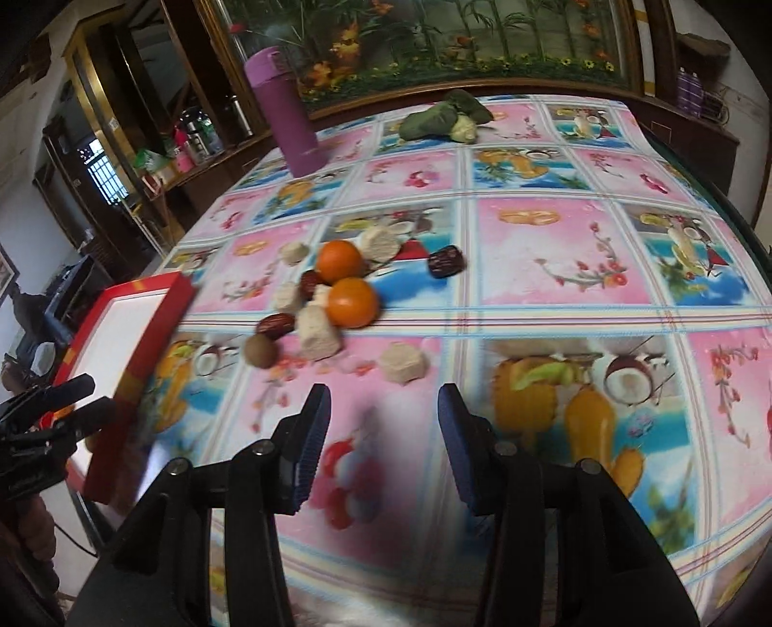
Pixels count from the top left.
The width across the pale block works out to 26 millimetres.
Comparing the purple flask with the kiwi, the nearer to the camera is the kiwi.
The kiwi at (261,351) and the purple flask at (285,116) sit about 363 millimetres from each other.
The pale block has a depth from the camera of 147 millimetres.
